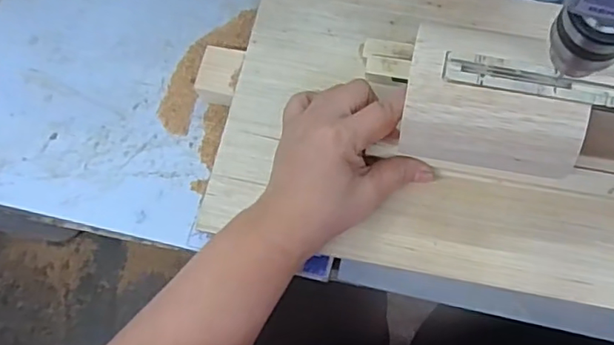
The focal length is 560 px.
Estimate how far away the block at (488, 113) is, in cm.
30.9
